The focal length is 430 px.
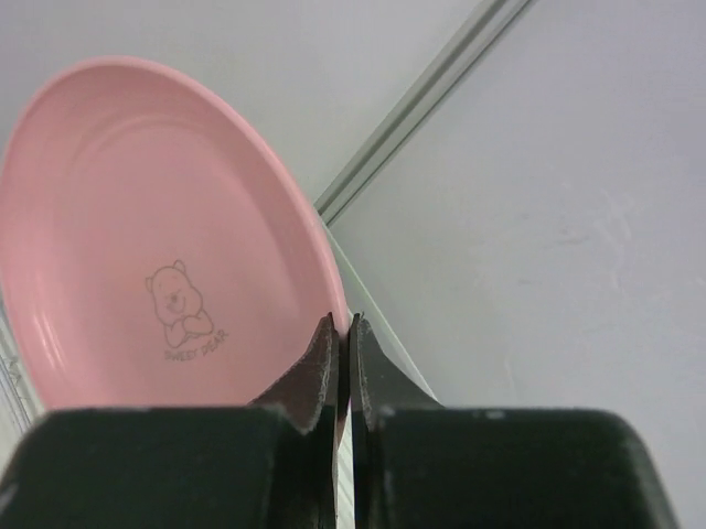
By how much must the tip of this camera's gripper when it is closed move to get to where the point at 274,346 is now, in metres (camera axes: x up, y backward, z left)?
(-0.011, -0.020, 0.028)

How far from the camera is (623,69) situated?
0.360 metres

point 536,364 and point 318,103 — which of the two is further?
point 536,364

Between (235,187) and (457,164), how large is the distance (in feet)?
1.197

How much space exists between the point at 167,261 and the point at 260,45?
199 millimetres

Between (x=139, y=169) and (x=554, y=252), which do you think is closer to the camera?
(x=139, y=169)

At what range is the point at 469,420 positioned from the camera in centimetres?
3.4

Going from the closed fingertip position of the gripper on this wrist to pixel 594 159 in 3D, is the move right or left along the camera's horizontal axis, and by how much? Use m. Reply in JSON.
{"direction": "right", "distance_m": 0.223}

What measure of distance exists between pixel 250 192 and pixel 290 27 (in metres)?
0.210

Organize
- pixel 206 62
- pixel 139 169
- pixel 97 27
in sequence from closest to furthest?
1. pixel 139 169
2. pixel 97 27
3. pixel 206 62

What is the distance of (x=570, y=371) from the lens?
0.441 meters

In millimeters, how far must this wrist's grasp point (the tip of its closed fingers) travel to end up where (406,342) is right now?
442

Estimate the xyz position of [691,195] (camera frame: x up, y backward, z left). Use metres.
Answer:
(0.057, -0.348, -0.278)

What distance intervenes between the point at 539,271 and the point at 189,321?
36.8 cm

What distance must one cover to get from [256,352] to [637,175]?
1.197ft

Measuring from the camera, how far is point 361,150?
532mm

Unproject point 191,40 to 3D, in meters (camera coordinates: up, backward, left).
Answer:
(0.145, -0.274, 0.102)

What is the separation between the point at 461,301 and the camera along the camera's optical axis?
1.672 ft

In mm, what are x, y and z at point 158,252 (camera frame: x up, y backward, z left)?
(5, -186, 84)

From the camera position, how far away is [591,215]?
400 mm

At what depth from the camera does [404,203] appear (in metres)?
0.534

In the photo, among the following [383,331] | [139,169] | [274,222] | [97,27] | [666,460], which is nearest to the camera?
[274,222]

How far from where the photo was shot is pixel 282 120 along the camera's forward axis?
401mm

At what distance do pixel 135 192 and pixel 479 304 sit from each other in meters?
0.401

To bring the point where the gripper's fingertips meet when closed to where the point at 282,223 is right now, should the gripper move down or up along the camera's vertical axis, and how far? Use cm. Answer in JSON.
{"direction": "up", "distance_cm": 3.6}

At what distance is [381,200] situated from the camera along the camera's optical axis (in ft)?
1.823

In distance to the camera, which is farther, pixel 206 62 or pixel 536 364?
pixel 536 364
